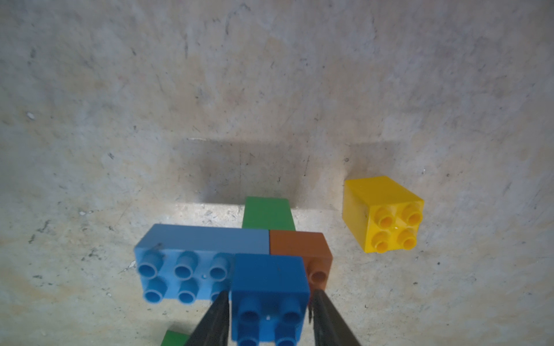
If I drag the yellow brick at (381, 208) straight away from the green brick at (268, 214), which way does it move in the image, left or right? right
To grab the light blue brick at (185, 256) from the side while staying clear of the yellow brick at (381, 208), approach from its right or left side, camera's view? left
